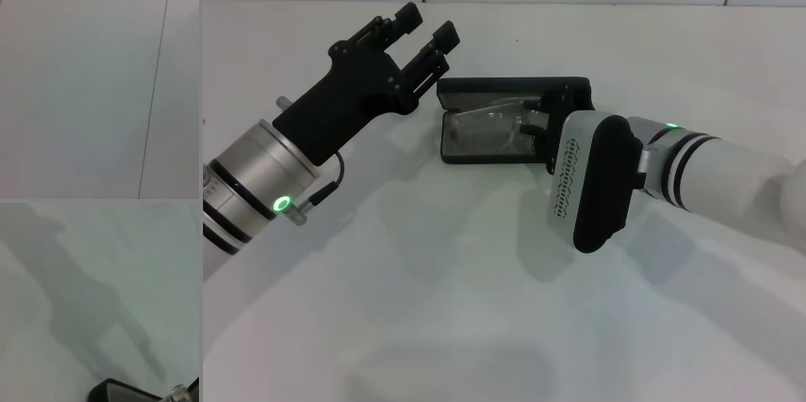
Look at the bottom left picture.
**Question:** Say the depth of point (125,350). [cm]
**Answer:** 31.2 cm

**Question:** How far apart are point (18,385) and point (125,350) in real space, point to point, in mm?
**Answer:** 110 mm

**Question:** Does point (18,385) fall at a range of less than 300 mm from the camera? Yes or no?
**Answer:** yes

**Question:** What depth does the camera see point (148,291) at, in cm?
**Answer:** 39.5 cm

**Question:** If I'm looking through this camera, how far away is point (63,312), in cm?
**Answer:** 28.2 cm

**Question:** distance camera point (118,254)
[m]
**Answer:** 0.388 m

